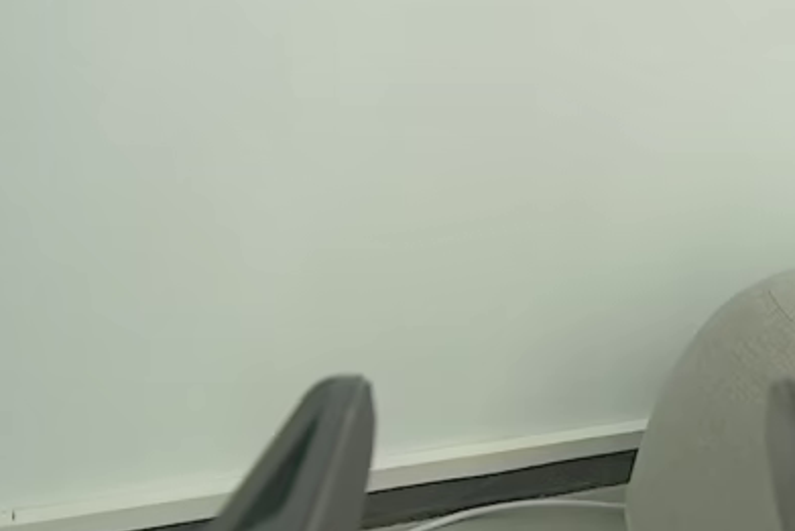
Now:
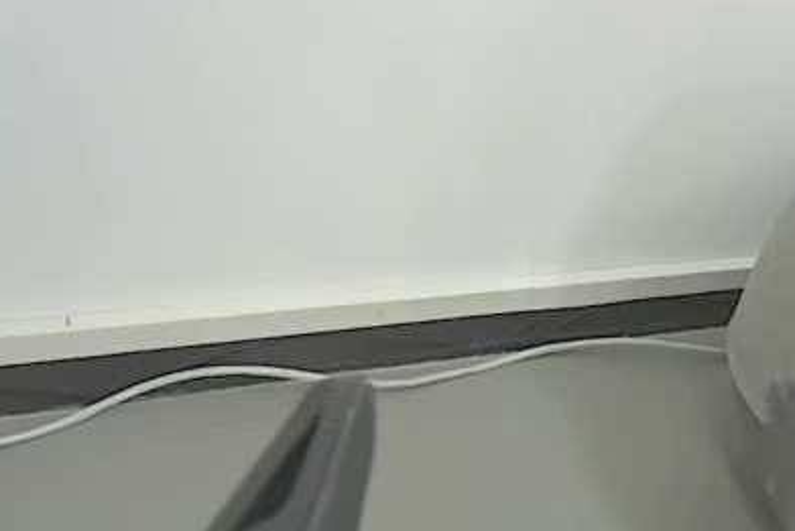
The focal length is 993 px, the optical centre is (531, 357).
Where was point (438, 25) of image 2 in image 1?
[345, 241]
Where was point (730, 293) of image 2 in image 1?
[626, 454]
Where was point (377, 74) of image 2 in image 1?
[293, 284]
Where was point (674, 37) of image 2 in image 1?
[559, 236]
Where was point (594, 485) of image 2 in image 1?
out of view
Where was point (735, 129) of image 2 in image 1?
[623, 308]
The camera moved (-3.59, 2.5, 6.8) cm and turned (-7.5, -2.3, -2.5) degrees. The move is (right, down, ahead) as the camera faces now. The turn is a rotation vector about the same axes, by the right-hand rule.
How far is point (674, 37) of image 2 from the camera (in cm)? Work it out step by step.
Same point in image 1: (559, 236)
Lens distortion: small
Without the rotation = (559, 236) rotated by (7.5, 2.3, 2.5) degrees = (608, 103)
Parallax in x = 608 - 674 = -66 px
Pixels from centre = 608 - 531 = 77 px
Depth = (focal length · move right - pixels from centre · move ahead) / parallax = (993 · (-3.59) - 77 · 6.8) / (-66) = (-3564.87 - 523.6) / (-66) = -4088.47 / (-66) = 61.9 cm
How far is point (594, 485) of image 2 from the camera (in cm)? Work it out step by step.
Same point in image 1: out of view, so can't triangulate
Depth by eye ≈ 65.5 cm
